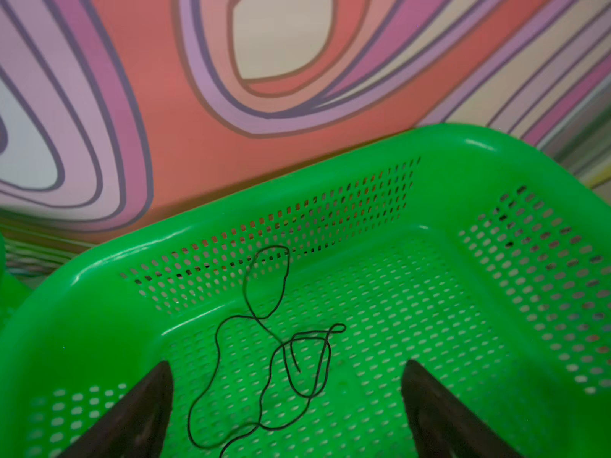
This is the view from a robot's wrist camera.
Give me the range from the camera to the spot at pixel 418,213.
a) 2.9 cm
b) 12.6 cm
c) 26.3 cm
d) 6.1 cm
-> c
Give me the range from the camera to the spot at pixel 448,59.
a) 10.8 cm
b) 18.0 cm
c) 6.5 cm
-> b
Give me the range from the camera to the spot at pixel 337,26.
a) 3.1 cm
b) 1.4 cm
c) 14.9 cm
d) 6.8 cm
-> c
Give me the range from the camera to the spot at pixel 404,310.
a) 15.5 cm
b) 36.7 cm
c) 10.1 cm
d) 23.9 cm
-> d
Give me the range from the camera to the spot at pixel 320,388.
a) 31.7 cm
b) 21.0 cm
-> b
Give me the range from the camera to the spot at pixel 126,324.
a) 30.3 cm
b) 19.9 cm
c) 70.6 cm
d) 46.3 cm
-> b
